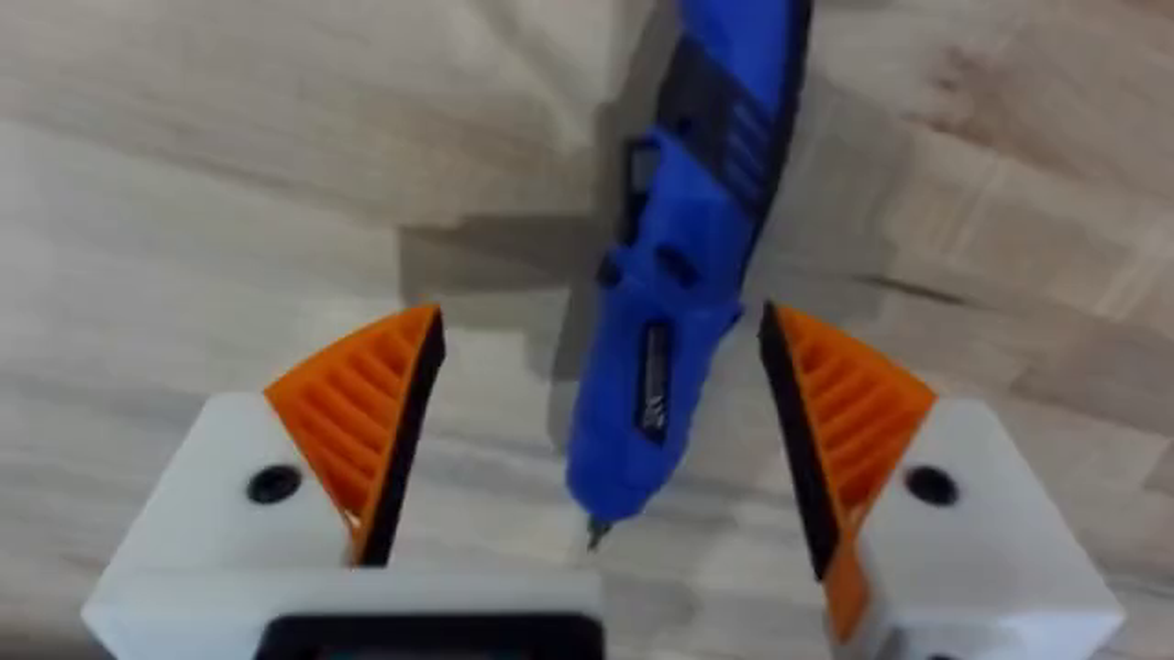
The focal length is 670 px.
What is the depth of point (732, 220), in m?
0.229
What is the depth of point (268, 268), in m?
0.262
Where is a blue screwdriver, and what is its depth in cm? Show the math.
Position in the image: (710, 153)
Edge pixels: (612, 248), (741, 286)
Span in the image = sqrt((741 - 612)^2 + (286 - 248)^2) = 134 px
Real span ≈ 4.8 cm
Depth = focal length * real span / span in the image = 670 * 4.8 / 134 = 24.0 cm
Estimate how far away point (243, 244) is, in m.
0.257
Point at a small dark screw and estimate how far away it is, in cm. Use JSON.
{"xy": [276, 483], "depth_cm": 14.8}
